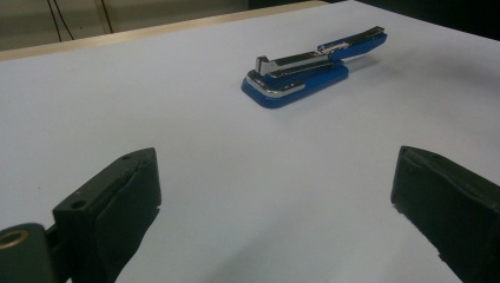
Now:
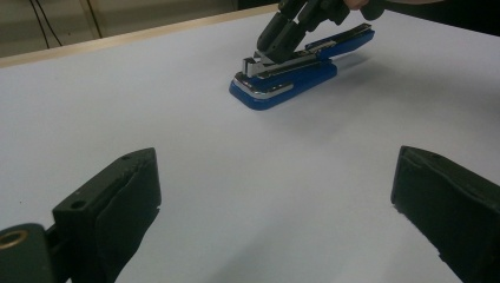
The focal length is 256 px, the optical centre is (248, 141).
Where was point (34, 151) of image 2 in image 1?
[48, 140]
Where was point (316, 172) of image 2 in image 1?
[326, 172]
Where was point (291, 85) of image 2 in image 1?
[303, 85]
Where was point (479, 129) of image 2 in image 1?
[493, 136]
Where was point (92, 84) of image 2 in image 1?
[105, 77]
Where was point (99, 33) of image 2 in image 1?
[110, 28]
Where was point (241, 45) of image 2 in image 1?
[254, 44]
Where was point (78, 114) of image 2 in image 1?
[91, 106]
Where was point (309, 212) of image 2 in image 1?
[319, 212]
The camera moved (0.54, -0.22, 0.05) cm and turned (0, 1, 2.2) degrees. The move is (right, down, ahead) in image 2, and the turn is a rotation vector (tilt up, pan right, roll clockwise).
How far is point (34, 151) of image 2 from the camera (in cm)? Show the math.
Match in image 1: (48, 140)
Lens distortion: small
Corrected for the turn = (48, 140) rotated by (0, -1, -2.2) degrees = (41, 148)
Shift in x = 41 − 34 = 7 px, too small to triangulate
Depth ≈ 20.3 cm
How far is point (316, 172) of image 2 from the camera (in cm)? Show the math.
Match in image 1: (326, 172)
Lens distortion: small
Corrected for the turn = (326, 172) rotated by (0, -1, -2.2) degrees = (322, 169)
Shift in x = 322 − 316 = 6 px, too small to triangulate
Depth ≈ 19.8 cm
